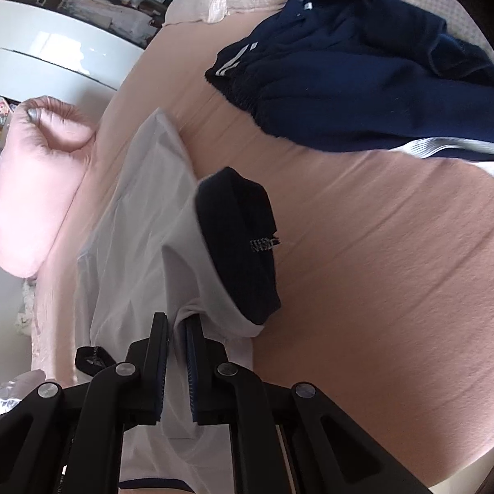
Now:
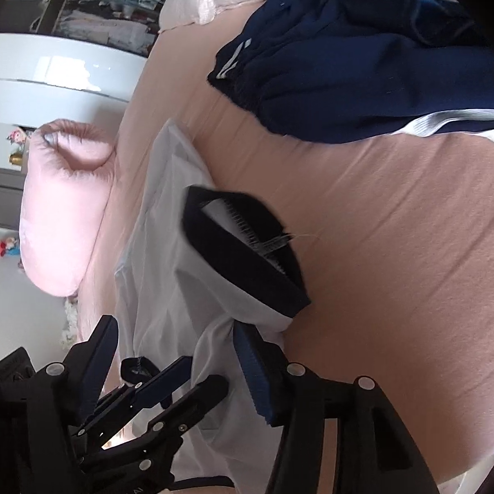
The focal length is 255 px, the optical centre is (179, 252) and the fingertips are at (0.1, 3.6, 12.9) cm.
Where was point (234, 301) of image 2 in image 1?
[210, 295]
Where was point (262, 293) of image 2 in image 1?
[239, 290]
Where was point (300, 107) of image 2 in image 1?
[299, 112]
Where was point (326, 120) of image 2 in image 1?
[324, 128]
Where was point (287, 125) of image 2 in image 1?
[283, 127]
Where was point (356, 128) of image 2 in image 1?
[354, 140]
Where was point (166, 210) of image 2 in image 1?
[140, 200]
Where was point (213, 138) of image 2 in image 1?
[201, 132]
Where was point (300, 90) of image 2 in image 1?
[302, 96]
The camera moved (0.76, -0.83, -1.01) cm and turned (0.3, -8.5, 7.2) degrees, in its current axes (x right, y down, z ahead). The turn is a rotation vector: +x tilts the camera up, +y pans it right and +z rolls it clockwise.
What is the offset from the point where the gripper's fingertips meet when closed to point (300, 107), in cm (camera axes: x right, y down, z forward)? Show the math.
Same point in image 1: (299, 112)
Lens distortion: too large to triangulate
Estimated depth ≈ 14.1 cm
Right of the camera ≈ 8.4 cm
Down from the camera ≈ -10.1 cm
From the fingertips = (right, down, depth) - fingertips = (8.4, -10.1, 14.1) - (0.1, 3.6, 12.9) = (8.3, -13.7, 1.2) cm
Would the fingertips close on that exact spot? no
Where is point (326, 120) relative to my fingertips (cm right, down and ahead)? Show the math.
Same point in image 1: (324, 128)
Lens distortion: too large to triangulate
Estimated depth ≈ 12.9 cm
Right of the camera ≈ 9.6 cm
Down from the camera ≈ -8.6 cm
From the fingertips = (right, down, depth) - fingertips = (9.6, -8.6, 12.9) - (0.1, 3.6, 12.9) = (9.5, -12.2, 0.0) cm
Would the fingertips close on that exact spot? no
